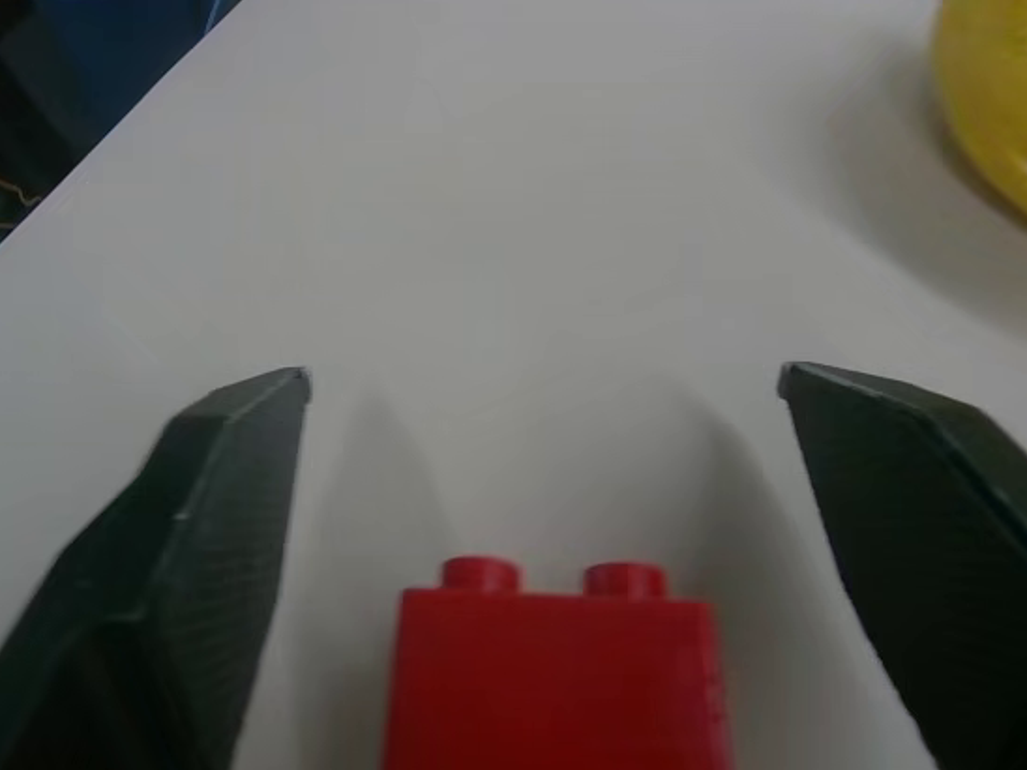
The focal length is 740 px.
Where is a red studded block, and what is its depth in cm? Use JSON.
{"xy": [551, 681], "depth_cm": 7.5}
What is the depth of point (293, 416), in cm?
9.2
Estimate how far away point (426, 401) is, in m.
0.122
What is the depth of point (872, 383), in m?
0.085
